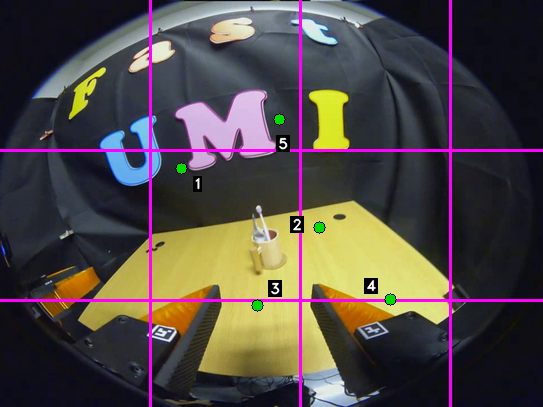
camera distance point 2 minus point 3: 31.6 centimetres
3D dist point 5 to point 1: 46.0 centimetres
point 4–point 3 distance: 32.3 centimetres
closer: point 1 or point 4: Point 4
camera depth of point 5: 64.7 centimetres
